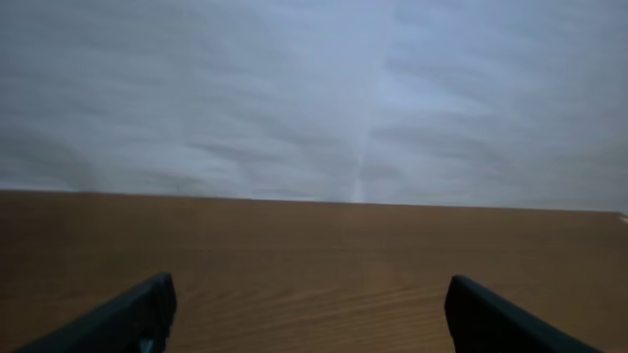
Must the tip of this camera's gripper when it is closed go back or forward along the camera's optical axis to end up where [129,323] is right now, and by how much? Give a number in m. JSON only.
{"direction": "back", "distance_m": 0.019}

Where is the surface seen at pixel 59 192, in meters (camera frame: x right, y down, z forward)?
(-0.468, 0.029, 0.592)

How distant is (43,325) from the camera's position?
34.8 centimetres

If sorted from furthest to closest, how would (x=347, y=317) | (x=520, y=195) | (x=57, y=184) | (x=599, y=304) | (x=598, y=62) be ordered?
(x=520, y=195) > (x=598, y=62) > (x=57, y=184) > (x=599, y=304) > (x=347, y=317)

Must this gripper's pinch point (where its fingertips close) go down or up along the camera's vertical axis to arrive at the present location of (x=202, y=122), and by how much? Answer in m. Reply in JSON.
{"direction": "up", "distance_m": 0.139}

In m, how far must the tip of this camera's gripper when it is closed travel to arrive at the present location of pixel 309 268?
0.411

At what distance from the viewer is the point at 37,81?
1.700 ft

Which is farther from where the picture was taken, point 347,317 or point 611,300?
point 611,300

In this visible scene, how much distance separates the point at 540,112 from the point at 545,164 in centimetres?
14.3

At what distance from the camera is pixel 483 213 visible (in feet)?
2.470

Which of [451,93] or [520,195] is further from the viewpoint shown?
[520,195]

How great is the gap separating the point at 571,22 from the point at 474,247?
48.0 centimetres

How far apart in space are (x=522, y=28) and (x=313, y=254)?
58.4 cm

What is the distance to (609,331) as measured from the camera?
0.452 m

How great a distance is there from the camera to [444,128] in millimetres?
673

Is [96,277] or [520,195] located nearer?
[96,277]

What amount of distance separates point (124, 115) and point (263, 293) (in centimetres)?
40.1

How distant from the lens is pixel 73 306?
1.228 ft

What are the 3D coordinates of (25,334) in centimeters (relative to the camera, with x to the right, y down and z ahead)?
(-30.0, 16.7, 33.5)

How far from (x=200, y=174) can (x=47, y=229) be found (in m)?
0.256

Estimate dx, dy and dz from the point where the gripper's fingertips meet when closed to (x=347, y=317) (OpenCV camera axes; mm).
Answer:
(52, 148, 318)

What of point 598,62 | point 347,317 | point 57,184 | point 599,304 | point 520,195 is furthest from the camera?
point 520,195

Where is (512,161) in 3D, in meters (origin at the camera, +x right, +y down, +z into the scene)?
(0.479, -0.037, 0.739)

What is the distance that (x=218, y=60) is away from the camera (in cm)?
55.0

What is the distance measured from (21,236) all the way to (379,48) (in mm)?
657

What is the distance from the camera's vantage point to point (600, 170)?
0.794 meters

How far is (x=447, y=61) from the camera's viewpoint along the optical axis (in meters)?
0.612
